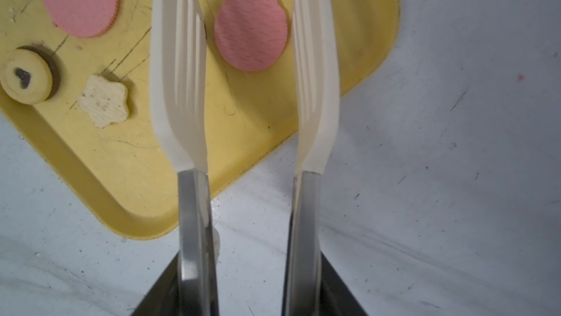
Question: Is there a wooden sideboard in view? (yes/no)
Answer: no

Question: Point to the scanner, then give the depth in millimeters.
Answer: I don't see any scanner in this image.

Question: Find a yellow round and give the pixel.
Answer: 26,75

Question: In gripper terms, how much left/right and up/down until the tool tip points at the tray at pixel 243,124? A rough figure will do.
Answer: The move is 5 mm to the left and 26 mm up.

